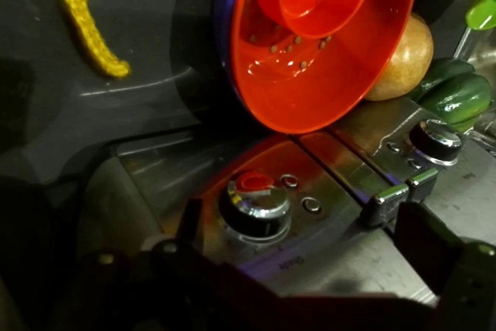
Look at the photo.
gripper aperture needed for the round chrome knob at (254, 205)?
Options: 3.4 cm | 2.0 cm

3.4 cm

Say which is nearer to the lens: the red bowl at (302, 81) or the round chrome knob at (254, 205).
Options: the round chrome knob | the red bowl

the round chrome knob

